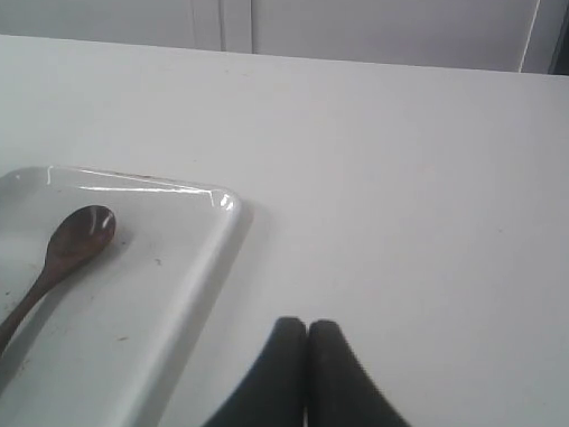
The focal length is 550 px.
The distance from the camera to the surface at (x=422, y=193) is 46.5 cm.
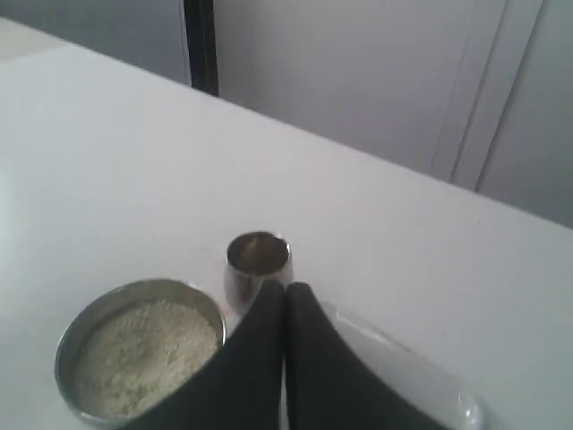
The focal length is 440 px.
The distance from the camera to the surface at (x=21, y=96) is 97.0 cm.
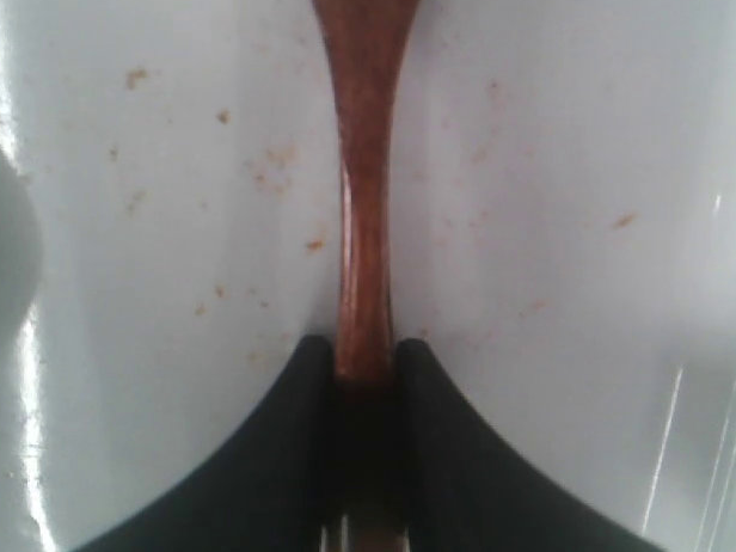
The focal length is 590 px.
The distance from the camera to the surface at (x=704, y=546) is 14.9 cm.
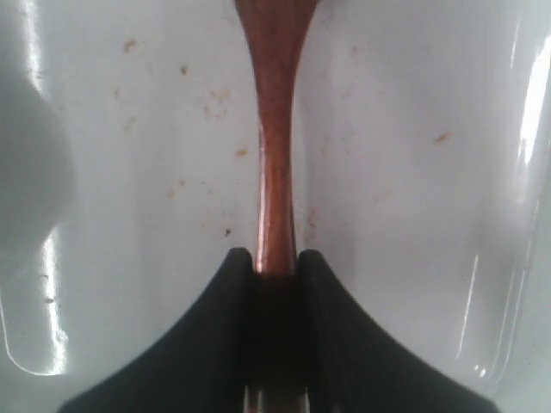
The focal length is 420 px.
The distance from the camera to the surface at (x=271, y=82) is 10.1 cm.
